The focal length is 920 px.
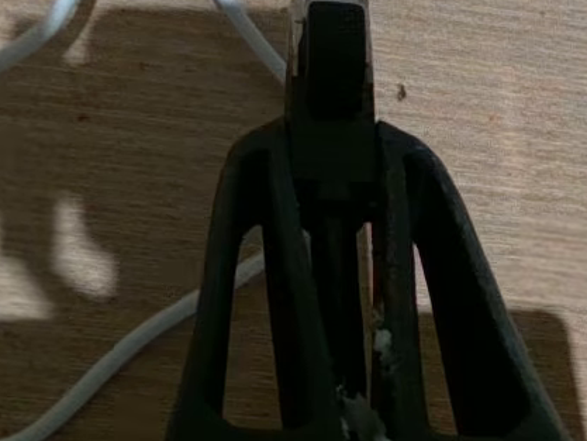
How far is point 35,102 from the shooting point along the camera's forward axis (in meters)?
0.161

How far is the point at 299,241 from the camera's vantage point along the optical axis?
0.105m

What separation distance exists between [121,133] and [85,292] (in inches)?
1.17

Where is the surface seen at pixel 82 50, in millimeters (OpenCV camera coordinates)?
(-39, -32, 166)

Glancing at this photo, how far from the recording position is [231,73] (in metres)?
0.170

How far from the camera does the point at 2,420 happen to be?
0.475 ft

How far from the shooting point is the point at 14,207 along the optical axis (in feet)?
0.509

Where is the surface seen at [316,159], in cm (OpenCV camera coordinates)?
(0.3, -0.8, 11.6)

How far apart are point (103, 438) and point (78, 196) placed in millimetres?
42

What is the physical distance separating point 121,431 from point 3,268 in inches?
1.34

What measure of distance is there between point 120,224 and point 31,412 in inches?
1.36

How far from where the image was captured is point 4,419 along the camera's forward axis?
0.476 ft

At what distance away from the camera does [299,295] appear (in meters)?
0.098

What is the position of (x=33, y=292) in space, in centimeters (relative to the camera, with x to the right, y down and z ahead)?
(-4.4, 1.2, 15.1)

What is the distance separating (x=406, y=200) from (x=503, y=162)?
0.071 m

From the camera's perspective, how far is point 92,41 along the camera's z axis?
0.546 feet

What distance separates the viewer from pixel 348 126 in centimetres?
11.9

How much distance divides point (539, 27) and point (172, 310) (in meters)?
0.095
